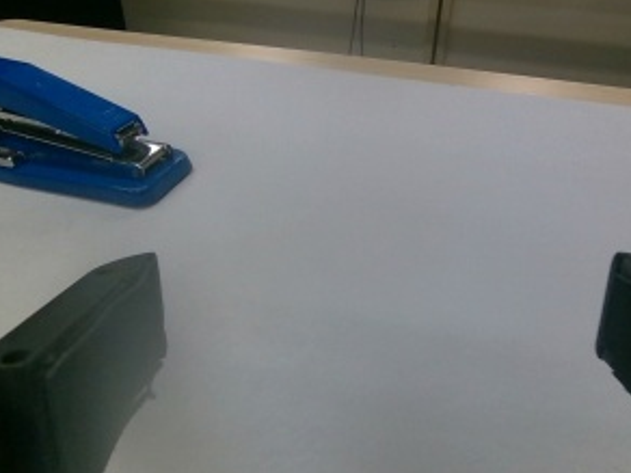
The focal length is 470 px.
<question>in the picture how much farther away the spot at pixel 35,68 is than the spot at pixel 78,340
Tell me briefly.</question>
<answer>Approximately 20.0 cm.</answer>
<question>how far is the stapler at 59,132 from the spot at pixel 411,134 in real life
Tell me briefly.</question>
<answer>Just about 21.0 cm.</answer>
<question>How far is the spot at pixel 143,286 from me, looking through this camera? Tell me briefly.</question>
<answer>8.3 cm or so.</answer>
